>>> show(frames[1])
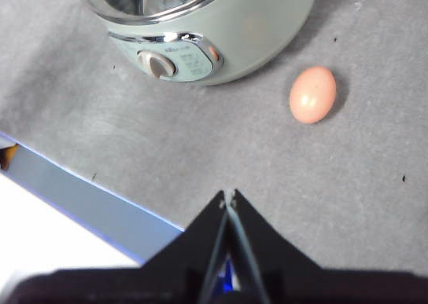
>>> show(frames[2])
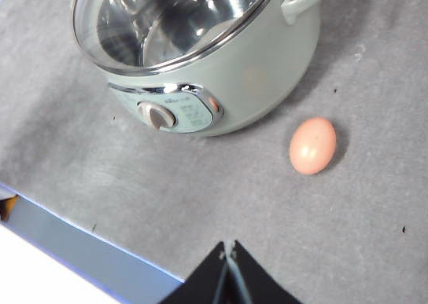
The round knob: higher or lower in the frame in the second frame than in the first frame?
Lower.

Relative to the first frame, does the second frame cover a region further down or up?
Up.

